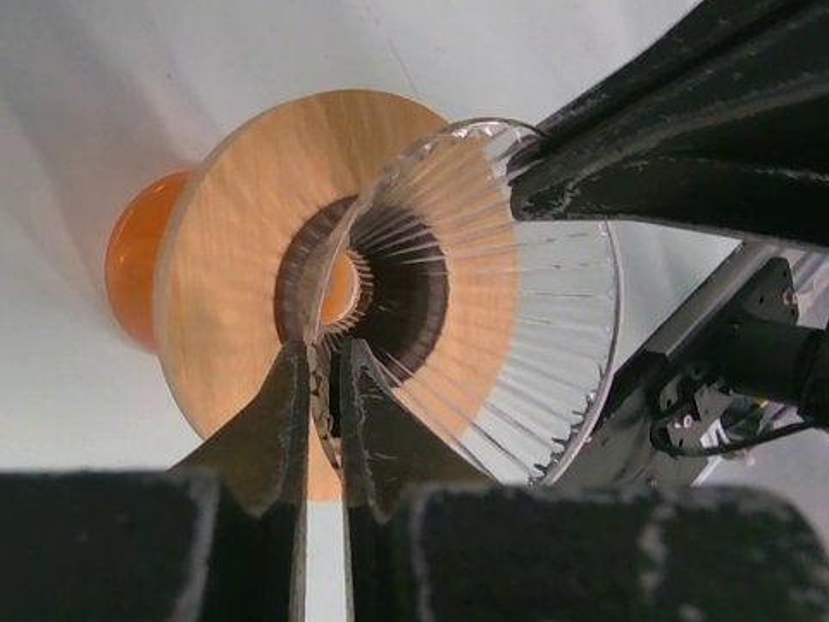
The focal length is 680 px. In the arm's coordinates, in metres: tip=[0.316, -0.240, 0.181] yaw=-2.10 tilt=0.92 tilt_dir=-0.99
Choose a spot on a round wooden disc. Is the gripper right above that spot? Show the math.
Round wooden disc: pixel (314, 150)
Going straight down, the gripper lands at: (261, 332)
Error right in the image: about 0.016 m
Error up in the image: about 0.048 m
Image right, in the arm's axes = (cos(yaw), sin(yaw)) = (cos(-2.10), sin(-2.10)) = (-0.505, -0.863)
Image up, in the arm's axes = (-sin(yaw), cos(yaw)) = (0.863, -0.505)
Move = error right * image right + error up * image up = 0.016 * (-0.505, -0.863) + 0.048 * (0.863, -0.505) = (0.033, -0.038) m
Goal = tip + move = (0.316, -0.240) + (0.033, -0.038) = (0.349, -0.278) m
Distance to move = sqrt(0.033^2 + (-0.038)^2) = 0.050 m
Lined up (within 0.02 m)? 0.050 >= 0.02, so no
